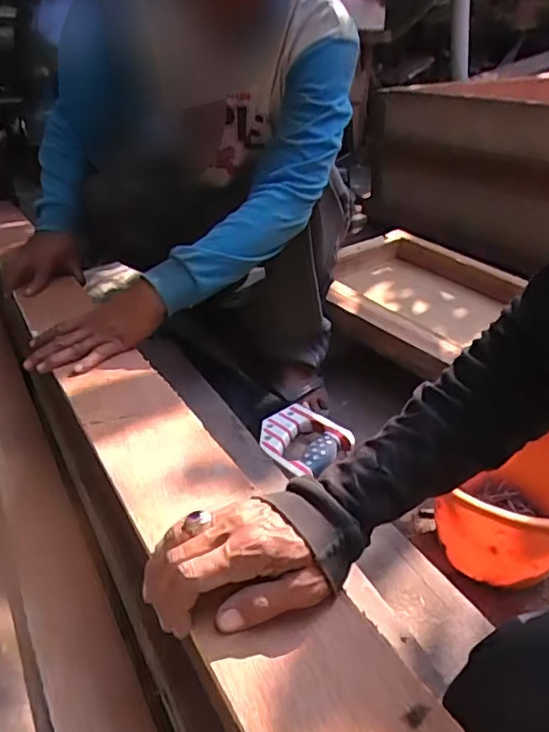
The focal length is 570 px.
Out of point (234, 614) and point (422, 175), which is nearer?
point (234, 614)

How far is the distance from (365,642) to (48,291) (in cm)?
72.8

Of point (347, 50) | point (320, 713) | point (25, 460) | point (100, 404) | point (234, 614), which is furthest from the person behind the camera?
point (347, 50)

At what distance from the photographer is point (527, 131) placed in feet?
5.03

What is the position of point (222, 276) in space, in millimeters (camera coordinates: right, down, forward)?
(-67, -116, 736)

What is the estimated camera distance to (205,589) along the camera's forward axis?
35.7 centimetres

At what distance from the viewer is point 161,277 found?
0.70 meters

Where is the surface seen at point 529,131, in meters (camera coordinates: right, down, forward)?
(0.681, -0.626, 1.528)

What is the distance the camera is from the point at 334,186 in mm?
890

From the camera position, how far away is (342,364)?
1.11m

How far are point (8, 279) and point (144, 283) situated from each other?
0.33 meters

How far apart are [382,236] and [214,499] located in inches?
43.13

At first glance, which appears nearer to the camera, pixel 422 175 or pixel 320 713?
pixel 320 713

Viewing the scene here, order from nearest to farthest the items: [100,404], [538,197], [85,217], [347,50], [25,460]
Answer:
[100,404], [25,460], [347,50], [85,217], [538,197]

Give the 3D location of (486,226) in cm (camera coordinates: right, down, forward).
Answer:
(58.1, -38.2, 156.8)

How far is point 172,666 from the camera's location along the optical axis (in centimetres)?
39.8

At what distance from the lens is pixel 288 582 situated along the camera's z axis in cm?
36.4

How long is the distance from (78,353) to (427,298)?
85.9 centimetres

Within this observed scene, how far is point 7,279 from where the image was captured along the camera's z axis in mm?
896

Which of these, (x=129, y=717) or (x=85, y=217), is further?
(x=85, y=217)

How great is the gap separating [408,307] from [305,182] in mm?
557

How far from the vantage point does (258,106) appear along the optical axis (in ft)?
2.97

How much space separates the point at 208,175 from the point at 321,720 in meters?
0.92
